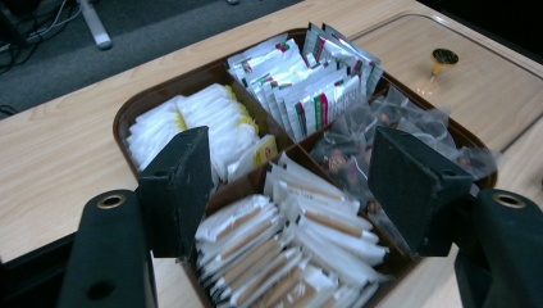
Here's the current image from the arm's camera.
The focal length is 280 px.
1. So how far away from us is the brown tray at column 192, row 78 in this picture, in cm? Return JSON.
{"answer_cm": 28.5}
2. I'd like the distance from the camera to pixel column 438, row 136. (in cm) Return JSON.
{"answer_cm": 24.1}
3. What's the length of the vector from pixel column 425, row 223 to pixel column 58, row 140, in cm? Return JSON.
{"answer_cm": 36.4}
4. Do you have the brown-striped sachets in sight? Return JSON.
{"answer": true}
